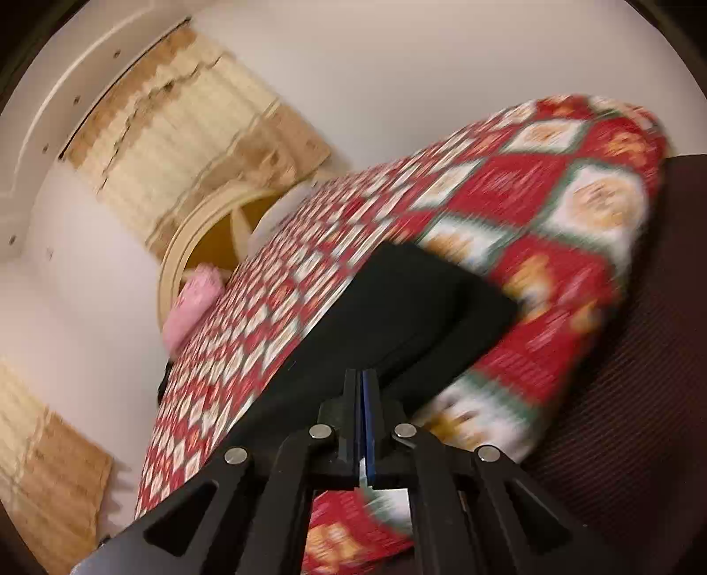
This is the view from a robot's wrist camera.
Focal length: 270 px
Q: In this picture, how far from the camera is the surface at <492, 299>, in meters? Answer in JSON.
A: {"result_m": 0.139}
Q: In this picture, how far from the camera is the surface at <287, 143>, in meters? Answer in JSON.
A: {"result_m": 1.632}
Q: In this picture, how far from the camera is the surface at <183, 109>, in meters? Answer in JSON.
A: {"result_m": 1.301}
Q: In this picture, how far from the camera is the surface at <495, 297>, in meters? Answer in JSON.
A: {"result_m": 0.139}
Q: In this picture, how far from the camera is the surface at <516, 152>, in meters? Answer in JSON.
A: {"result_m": 0.209}
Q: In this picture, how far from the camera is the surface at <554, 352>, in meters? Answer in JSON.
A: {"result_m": 0.100}
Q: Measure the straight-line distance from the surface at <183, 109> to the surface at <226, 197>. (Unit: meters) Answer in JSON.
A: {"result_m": 0.860}
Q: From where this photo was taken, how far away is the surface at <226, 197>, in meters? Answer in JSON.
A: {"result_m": 1.642}
